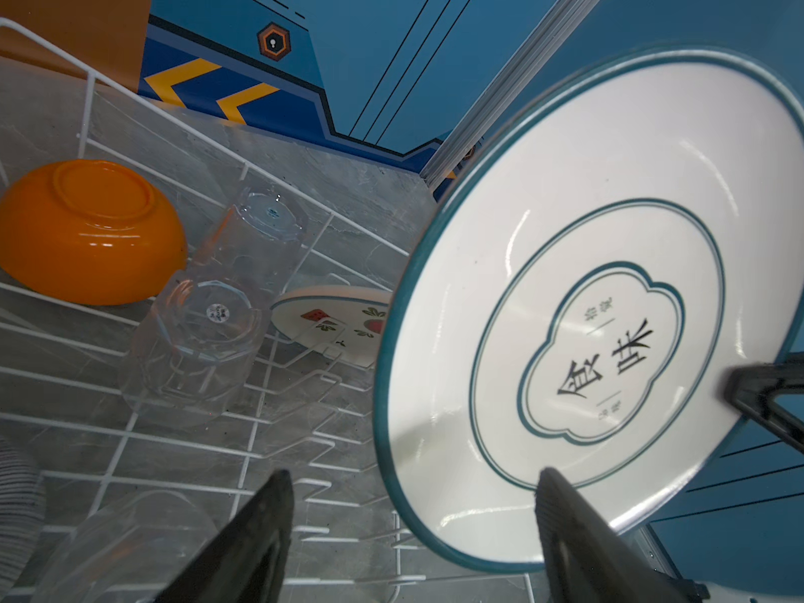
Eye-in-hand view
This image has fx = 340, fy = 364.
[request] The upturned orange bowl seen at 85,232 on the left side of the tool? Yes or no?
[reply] yes
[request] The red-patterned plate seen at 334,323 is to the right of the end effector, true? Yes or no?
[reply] no
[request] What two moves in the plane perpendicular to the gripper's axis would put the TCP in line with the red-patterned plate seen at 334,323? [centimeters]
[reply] 7.3 centimeters to the left; 7.1 centimeters down
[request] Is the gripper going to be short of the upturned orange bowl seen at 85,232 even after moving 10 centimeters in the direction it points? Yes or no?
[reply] yes
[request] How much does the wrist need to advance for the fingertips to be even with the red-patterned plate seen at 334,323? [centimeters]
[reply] 20.4 centimeters
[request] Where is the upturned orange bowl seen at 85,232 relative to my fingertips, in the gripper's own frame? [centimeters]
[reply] 22.1 centimeters to the left; 2.1 centimeters up; 16.2 centimeters forward
